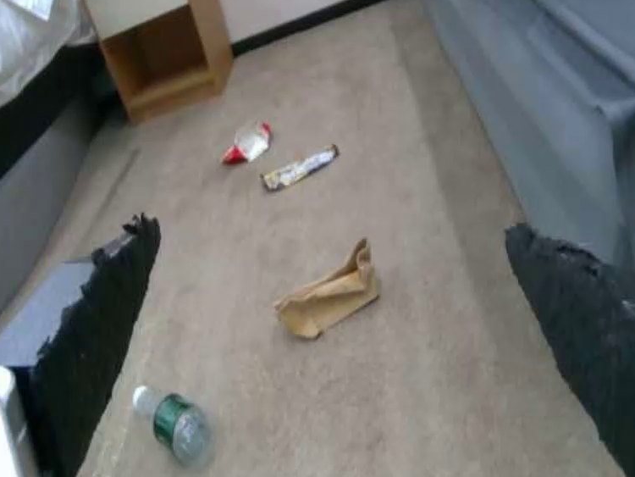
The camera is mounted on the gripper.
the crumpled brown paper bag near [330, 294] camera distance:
70 cm
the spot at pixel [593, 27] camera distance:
44 cm
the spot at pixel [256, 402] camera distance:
65 cm
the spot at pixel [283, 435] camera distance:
61 cm
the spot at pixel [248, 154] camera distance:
118 cm
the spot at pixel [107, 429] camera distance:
70 cm
